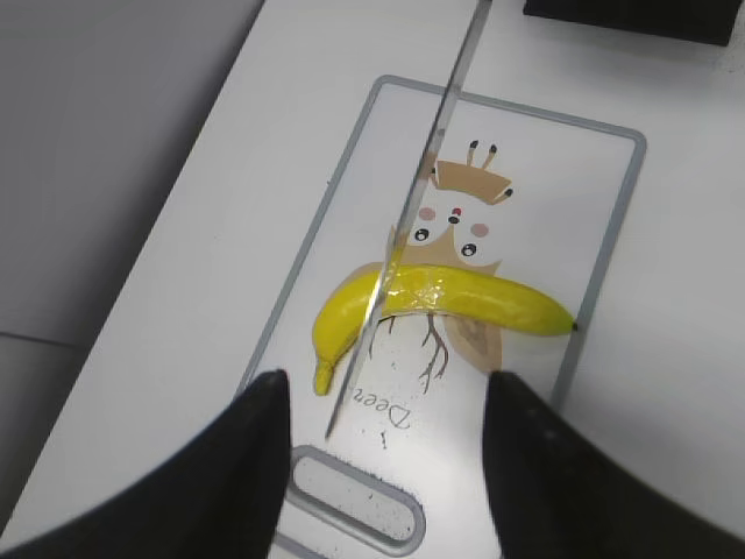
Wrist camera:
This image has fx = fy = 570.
* **the banana at 444,290 fingertip range:** 26 cm
